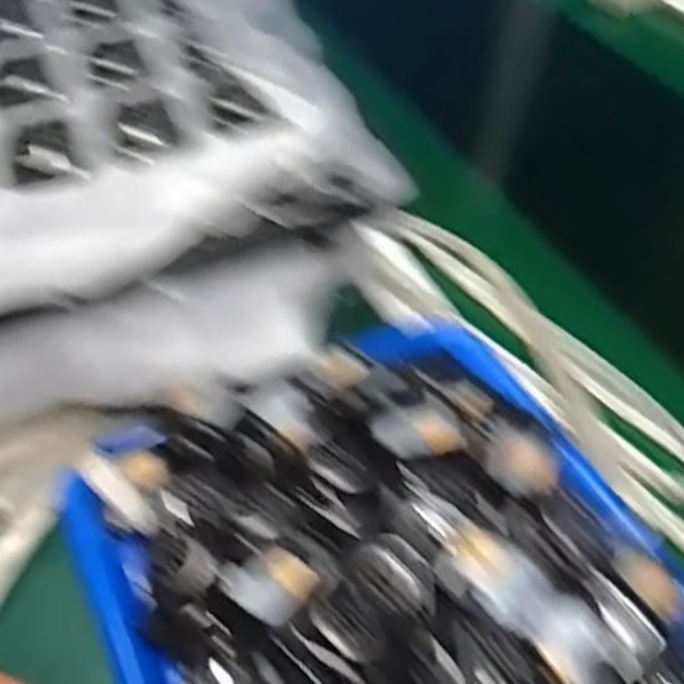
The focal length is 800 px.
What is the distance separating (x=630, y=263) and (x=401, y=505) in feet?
2.424

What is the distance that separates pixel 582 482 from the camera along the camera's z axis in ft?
1.309

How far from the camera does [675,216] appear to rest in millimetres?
978

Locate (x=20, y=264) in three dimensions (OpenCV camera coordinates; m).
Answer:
(-0.145, -0.035, 0.352)

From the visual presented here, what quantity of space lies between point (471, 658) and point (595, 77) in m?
0.812

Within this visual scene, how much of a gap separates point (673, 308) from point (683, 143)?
187mm

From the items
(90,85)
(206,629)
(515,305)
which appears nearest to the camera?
(206,629)

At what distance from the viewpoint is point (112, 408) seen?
428 mm

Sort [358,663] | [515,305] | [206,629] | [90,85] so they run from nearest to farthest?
[358,663]
[206,629]
[90,85]
[515,305]

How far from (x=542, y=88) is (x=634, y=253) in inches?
8.98

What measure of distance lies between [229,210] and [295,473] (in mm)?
135

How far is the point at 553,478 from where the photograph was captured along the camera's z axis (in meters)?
0.403

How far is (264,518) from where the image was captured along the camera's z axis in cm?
37.9

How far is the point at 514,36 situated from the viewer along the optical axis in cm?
99.0

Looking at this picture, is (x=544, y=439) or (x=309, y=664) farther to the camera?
(x=544, y=439)

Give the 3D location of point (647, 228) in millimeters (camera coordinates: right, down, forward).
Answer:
(360, -132, 1005)

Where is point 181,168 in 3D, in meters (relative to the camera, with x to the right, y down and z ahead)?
(-0.075, -0.080, 0.373)

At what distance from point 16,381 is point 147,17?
0.211 m

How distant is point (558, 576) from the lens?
1.178 ft

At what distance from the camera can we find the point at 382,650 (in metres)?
0.321

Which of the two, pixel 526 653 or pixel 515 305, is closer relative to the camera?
pixel 526 653

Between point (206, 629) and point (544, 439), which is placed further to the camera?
point (544, 439)

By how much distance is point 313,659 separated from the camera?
12.78 inches
